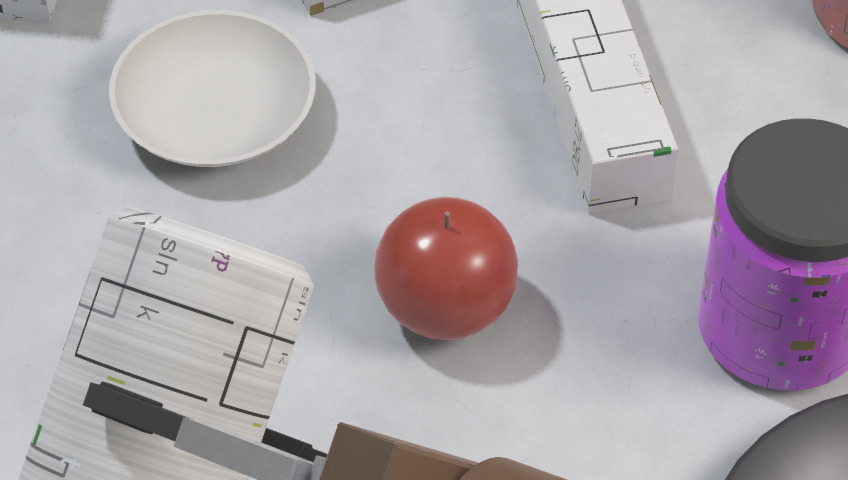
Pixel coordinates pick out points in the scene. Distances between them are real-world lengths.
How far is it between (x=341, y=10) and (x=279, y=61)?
0.06 meters

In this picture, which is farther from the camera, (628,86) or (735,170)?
(628,86)

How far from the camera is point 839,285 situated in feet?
3.52

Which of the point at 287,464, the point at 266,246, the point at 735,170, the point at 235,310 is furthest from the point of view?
the point at 266,246

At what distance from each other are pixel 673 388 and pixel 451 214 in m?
0.14

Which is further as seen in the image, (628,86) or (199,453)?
(628,86)

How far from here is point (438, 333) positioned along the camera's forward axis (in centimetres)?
113.3

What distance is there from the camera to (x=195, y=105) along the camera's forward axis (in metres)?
1.25

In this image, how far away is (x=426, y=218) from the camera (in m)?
1.13

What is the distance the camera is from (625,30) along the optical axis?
1.23m

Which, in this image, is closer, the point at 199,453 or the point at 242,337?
the point at 199,453

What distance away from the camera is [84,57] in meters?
1.27

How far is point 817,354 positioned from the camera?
111.5cm

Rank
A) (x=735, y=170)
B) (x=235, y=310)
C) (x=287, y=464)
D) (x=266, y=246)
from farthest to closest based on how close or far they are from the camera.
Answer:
(x=266, y=246)
(x=735, y=170)
(x=235, y=310)
(x=287, y=464)

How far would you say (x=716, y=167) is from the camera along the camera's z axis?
1.23 meters

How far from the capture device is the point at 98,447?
2.962 feet

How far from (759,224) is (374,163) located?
0.24 m

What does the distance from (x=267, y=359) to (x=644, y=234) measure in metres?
0.33

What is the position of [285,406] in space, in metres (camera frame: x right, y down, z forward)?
(-0.066, 0.079, 1.137)

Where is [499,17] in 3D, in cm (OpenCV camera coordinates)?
(4.1, -12.0, 129.3)

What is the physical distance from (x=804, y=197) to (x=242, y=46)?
340 millimetres

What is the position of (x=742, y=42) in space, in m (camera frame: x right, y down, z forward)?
(0.170, -0.106, 1.283)

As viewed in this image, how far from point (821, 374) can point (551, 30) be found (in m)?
0.23
